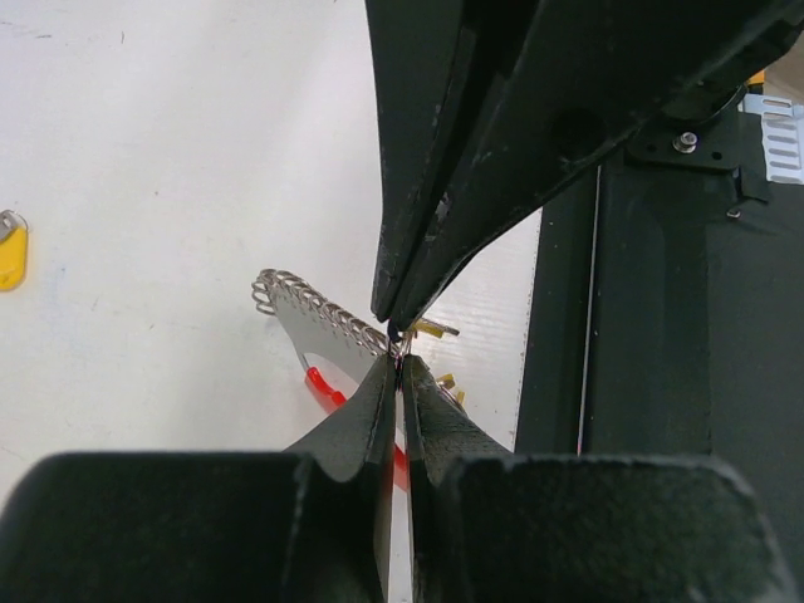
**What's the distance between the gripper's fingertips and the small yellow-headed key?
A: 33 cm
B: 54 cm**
A: 33 cm

